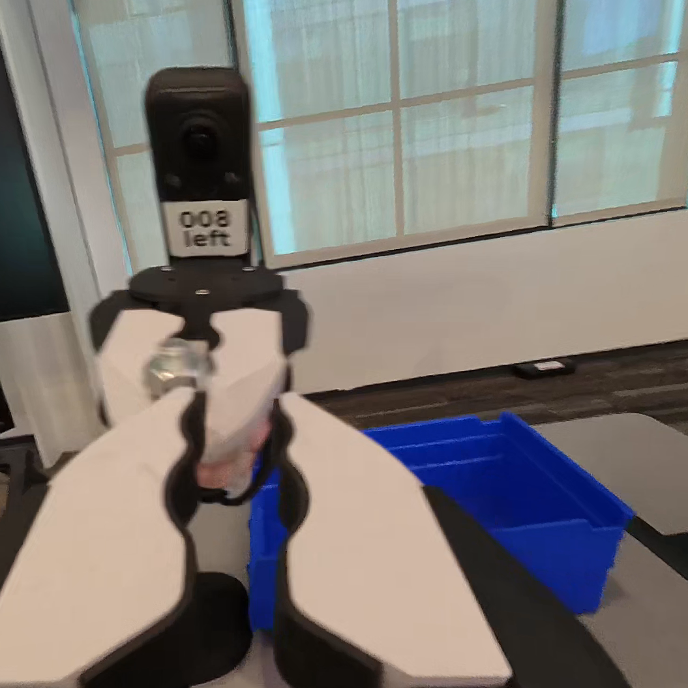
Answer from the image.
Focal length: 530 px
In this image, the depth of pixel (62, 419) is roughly 2.6 m.
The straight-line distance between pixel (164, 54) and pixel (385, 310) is 1.7 m.
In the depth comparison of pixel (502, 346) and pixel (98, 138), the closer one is pixel (98, 138).
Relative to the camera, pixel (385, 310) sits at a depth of 3.1 m.
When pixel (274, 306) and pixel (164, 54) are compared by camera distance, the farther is pixel (164, 54).
